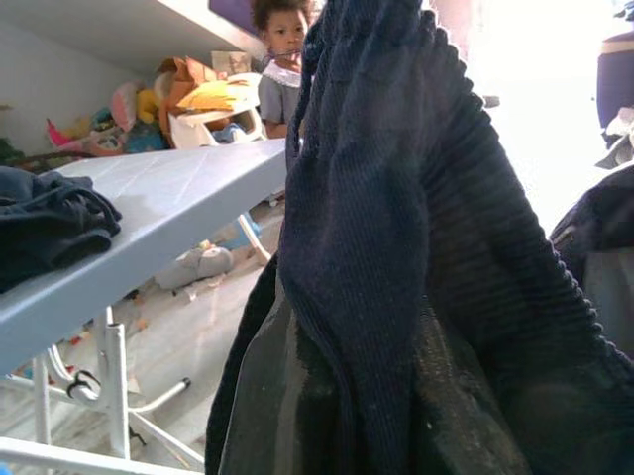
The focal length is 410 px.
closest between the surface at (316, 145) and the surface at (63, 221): the surface at (316, 145)
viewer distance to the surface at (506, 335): 9.4 cm
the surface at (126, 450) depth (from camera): 66.6 cm
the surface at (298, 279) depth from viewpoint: 6.3 cm
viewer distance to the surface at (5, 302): 31.0 cm
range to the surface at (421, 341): 6.2 cm
